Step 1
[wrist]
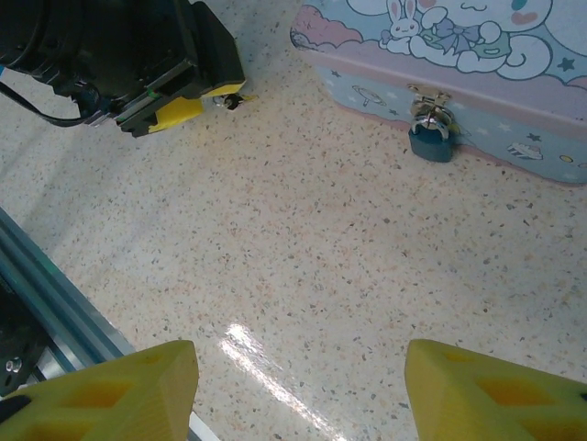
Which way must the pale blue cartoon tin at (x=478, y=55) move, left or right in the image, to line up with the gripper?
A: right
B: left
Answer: B
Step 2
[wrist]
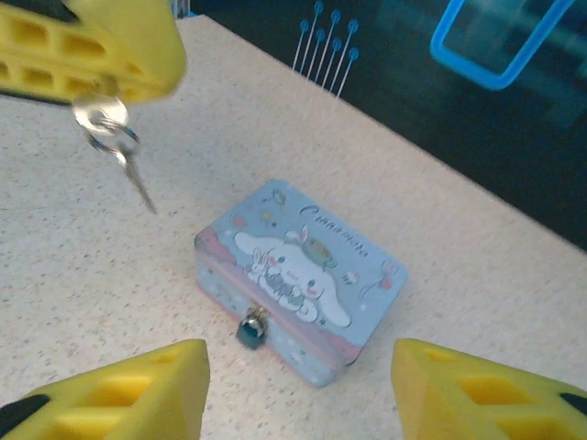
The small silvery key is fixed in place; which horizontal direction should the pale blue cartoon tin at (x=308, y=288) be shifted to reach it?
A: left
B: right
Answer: A
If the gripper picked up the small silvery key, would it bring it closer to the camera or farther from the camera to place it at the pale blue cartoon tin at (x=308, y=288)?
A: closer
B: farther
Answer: B
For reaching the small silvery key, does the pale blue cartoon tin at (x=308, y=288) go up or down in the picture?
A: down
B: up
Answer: B
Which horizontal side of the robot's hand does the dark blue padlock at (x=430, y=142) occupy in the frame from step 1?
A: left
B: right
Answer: B
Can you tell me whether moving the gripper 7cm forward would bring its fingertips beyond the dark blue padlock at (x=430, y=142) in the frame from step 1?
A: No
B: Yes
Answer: A
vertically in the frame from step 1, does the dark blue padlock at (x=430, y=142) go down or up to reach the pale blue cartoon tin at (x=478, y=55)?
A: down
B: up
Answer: B
